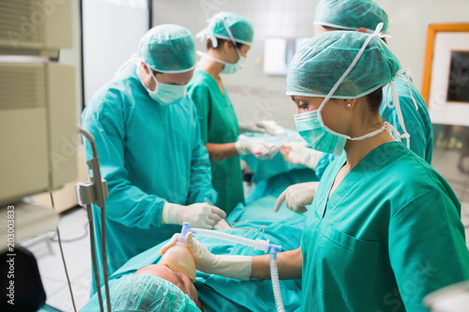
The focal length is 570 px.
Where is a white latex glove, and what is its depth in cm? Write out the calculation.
Position in the image: (214, 260)
Endpoints: (169, 242), (249, 274)
Apparent size = √((249 - 169)² + (274 - 242)²) = 86 px
True size ≈ 21.4 cm
Depth = focal length × true size / apparent size = 570 × 21.4 / 86 = 141.8 cm
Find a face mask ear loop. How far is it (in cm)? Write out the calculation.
Position in the image: (343, 77)
Endpoints: (322, 126), (380, 22)
Apparent size = √((380 - 322)² + (126 - 22)²) = 119 px
True size ≈ 25.1 cm
Depth = focal length × true size / apparent size = 570 × 25.1 / 119 = 120.2 cm
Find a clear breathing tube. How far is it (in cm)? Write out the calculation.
Position in the image: (249, 244)
Endpoints: (184, 222), (284, 308)
Apparent size = √((284 - 184)² + (308 - 222)²) = 132 px
True size ≈ 33.5 cm
Depth = focal length × true size / apparent size = 570 × 33.5 / 132 = 144.7 cm
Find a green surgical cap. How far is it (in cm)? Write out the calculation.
Position in the image: (336, 62)
Endpoints: (288, 71), (398, 60)
Apparent size = √((398 - 288)² + (71 - 60)²) = 111 px
True size ≈ 22.5 cm
Depth = focal length × true size / apparent size = 570 × 22.5 / 111 = 115.5 cm
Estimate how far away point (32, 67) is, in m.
0.845
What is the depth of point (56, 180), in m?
0.886
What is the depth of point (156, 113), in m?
1.670
